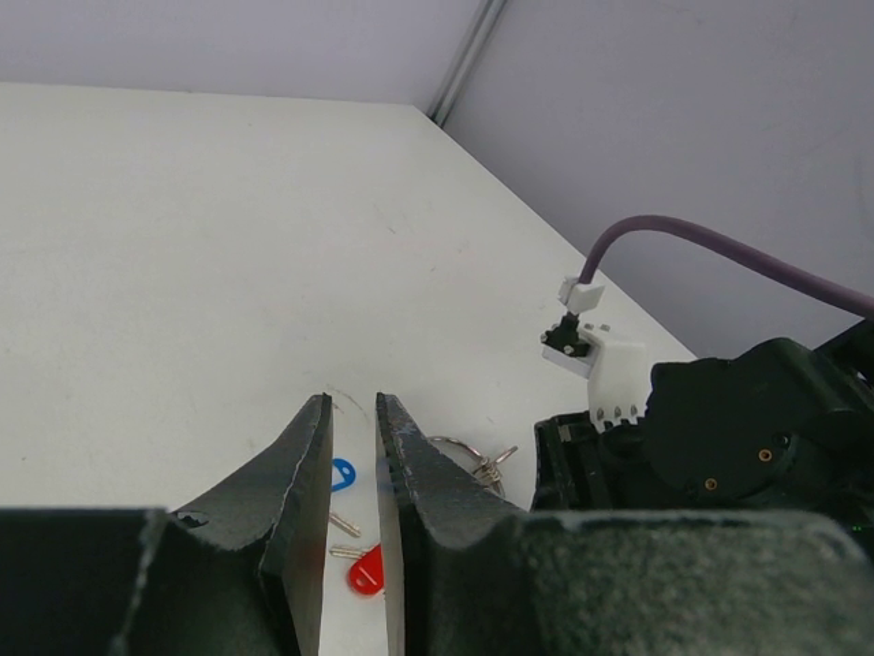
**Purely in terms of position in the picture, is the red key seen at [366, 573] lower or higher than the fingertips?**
In the picture, the red key seen at [366, 573] appears lower than the fingertips.

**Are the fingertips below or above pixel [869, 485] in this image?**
The fingertips appear above pixel [869, 485] in the image.

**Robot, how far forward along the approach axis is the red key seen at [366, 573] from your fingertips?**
Close to 3.6cm.

